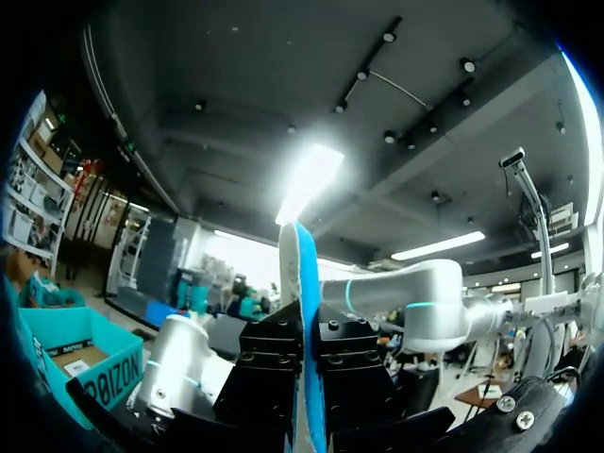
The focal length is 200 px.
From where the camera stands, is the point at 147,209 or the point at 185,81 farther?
the point at 147,209

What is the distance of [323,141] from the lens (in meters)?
1.971

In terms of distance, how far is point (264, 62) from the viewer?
1203 millimetres

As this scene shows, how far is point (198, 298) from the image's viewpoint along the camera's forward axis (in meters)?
1.814

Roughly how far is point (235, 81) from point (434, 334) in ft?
7.077

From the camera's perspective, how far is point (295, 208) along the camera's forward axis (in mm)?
2830

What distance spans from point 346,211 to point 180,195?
9.524 ft

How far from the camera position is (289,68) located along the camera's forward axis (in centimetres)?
124.5

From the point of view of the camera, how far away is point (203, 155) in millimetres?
2419

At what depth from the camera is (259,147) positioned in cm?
206.0

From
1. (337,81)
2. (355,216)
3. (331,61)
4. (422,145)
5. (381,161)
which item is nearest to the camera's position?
(331,61)

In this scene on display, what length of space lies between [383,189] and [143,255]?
2.760m

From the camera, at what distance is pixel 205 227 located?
420.5 centimetres

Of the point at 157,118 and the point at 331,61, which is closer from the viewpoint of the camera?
the point at 331,61

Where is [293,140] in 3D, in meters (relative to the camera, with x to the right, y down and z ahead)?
(-0.161, -1.010, 2.039)

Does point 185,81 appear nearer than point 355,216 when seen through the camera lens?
Yes

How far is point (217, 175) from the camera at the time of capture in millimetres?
2808

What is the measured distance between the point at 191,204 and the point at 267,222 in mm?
1705

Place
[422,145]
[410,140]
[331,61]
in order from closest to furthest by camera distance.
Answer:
1. [331,61]
2. [422,145]
3. [410,140]

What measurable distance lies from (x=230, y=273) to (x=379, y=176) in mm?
3404

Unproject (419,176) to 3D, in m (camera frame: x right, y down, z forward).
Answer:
(1.357, -0.676, 2.086)

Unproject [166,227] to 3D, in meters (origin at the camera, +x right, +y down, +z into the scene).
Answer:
(-1.511, -0.041, 1.752)

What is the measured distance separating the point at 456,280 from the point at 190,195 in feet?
13.641
